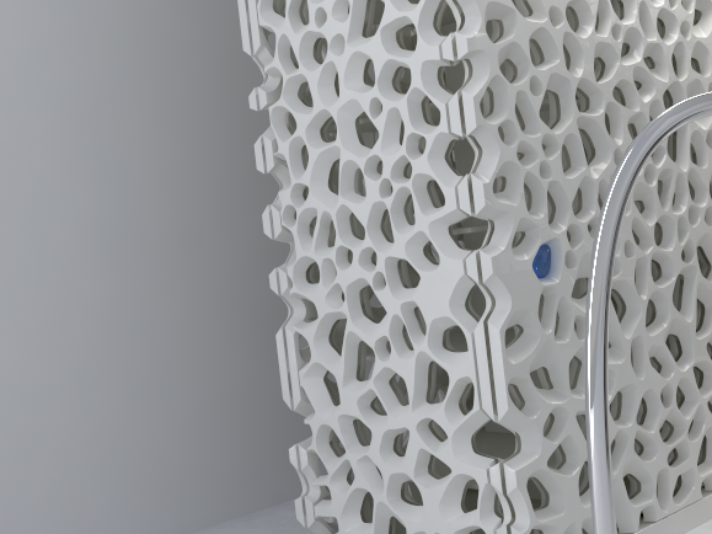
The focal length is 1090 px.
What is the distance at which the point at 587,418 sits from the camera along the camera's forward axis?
2.73 m

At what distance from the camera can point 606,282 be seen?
271cm

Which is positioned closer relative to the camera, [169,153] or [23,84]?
[23,84]

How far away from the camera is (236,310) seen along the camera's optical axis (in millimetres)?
5810

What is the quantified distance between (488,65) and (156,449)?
271 centimetres

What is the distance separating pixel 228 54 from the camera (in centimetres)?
586

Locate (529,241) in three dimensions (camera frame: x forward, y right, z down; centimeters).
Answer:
(395, 63, -9)

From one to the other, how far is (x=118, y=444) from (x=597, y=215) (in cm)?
257

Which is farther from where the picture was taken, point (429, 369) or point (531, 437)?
point (429, 369)

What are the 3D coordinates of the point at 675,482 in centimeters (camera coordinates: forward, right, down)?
(445, 132, 89)

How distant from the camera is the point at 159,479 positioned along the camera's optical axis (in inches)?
215

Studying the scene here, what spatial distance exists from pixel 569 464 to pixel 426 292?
2.76 ft

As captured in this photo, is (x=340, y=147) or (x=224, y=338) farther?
(x=224, y=338)

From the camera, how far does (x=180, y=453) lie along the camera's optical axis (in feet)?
18.2

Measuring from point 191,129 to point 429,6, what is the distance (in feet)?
6.98

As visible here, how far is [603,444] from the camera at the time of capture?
2.72 meters

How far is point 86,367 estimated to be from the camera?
5.23 metres

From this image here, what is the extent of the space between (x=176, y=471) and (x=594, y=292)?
10.9ft

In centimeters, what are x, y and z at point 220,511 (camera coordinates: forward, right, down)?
(568, -69, 124)

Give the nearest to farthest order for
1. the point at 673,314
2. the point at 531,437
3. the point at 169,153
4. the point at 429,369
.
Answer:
1. the point at 531,437
2. the point at 429,369
3. the point at 673,314
4. the point at 169,153

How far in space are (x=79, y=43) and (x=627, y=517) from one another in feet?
10.9

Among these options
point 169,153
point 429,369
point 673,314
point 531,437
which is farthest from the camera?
point 169,153

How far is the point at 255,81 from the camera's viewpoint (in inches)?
235
